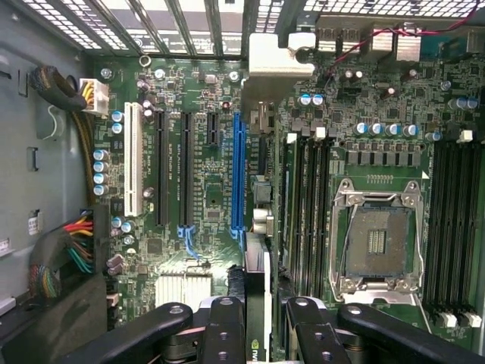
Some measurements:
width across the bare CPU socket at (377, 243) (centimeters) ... 5
